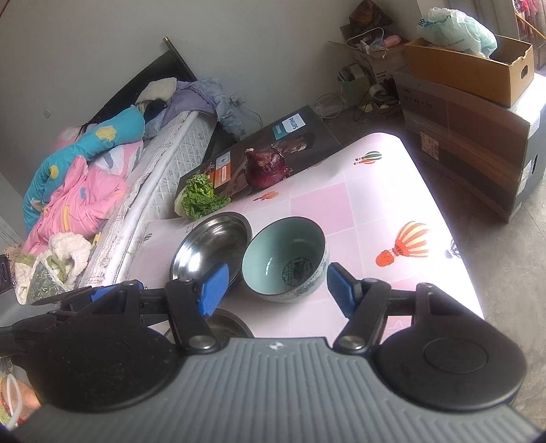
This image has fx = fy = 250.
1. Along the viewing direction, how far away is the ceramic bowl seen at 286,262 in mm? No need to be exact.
357
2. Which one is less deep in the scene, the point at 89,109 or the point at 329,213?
point at 329,213
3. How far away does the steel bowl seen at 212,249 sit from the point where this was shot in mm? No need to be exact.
447
